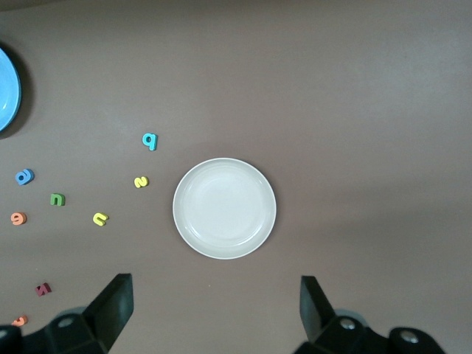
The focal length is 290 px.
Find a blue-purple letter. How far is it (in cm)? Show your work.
Pixel: (24, 175)
Edges: (16, 181), (33, 172)
Apparent size = sqrt((33 - 16)^2 + (181 - 172)^2) = 19 px
Actual size: about 4.0 cm
Depth = focal length * actual size / apparent size = 290 * 4.0 / 19 = 61.1 cm
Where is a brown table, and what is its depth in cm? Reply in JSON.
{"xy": [354, 89], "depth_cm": 53.7}
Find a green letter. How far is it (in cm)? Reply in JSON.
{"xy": [57, 198], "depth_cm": 57.7}
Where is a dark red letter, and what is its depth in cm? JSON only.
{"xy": [42, 288], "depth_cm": 60.3}
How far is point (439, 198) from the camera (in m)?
0.555
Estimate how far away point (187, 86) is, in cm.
54.8
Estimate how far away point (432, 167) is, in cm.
54.9
